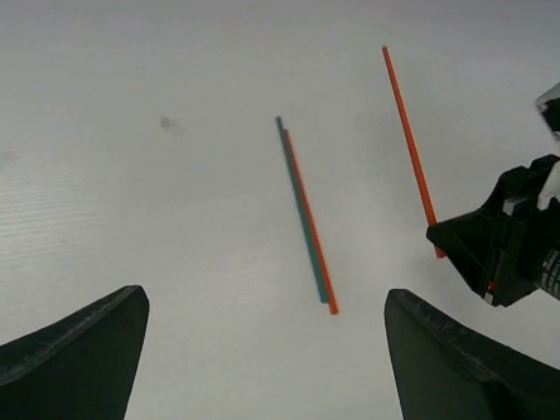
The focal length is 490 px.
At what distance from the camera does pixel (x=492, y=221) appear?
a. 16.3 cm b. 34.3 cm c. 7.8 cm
b

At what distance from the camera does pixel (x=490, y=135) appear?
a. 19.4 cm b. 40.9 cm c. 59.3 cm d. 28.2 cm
c

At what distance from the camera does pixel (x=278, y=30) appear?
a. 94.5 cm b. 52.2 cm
b

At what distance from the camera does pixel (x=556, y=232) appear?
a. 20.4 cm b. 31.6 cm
b

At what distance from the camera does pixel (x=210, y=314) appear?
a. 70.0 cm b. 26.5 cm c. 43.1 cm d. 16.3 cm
c

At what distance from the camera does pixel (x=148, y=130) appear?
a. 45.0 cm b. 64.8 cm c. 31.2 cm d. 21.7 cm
a

